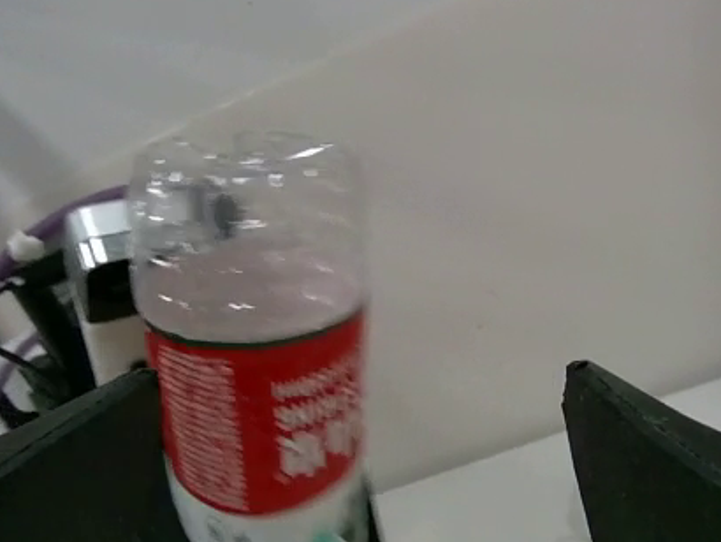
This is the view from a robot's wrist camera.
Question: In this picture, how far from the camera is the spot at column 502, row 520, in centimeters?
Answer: 79.0 cm

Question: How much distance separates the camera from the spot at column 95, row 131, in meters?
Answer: 0.848 m

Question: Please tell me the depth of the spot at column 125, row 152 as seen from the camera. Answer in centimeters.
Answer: 85.4 cm

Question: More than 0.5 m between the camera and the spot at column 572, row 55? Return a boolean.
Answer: True

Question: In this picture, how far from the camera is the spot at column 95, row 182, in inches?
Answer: 34.1 in

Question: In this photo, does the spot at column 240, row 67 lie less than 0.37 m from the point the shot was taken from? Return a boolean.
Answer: False

